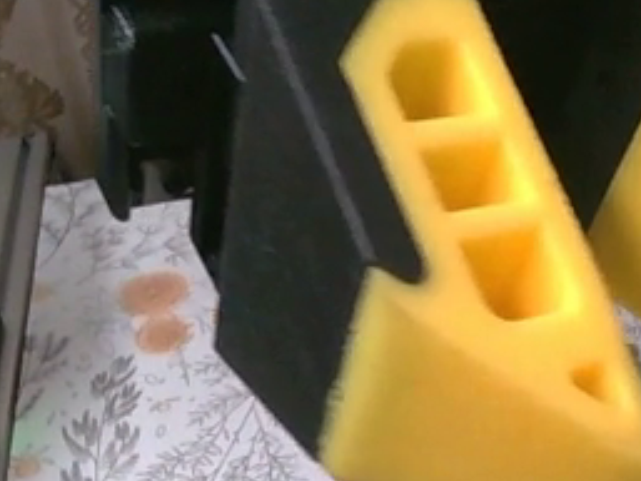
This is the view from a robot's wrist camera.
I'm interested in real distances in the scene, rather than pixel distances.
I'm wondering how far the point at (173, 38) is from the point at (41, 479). about 0.351 meters
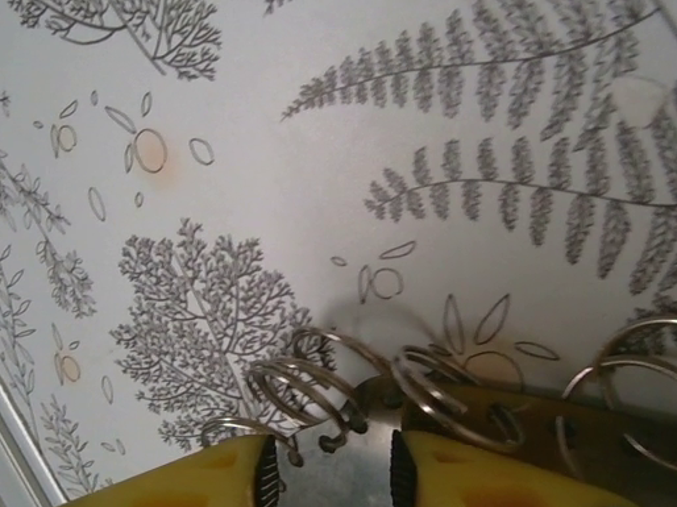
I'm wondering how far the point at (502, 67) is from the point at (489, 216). about 0.022 meters
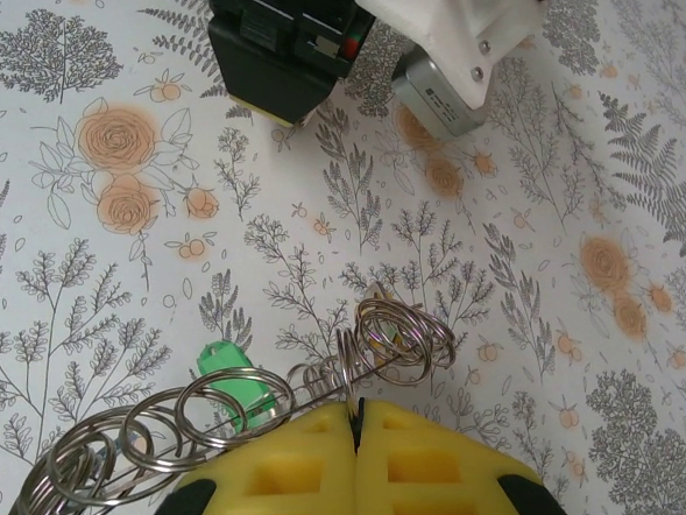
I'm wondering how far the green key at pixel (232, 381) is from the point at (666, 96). about 0.467 meters
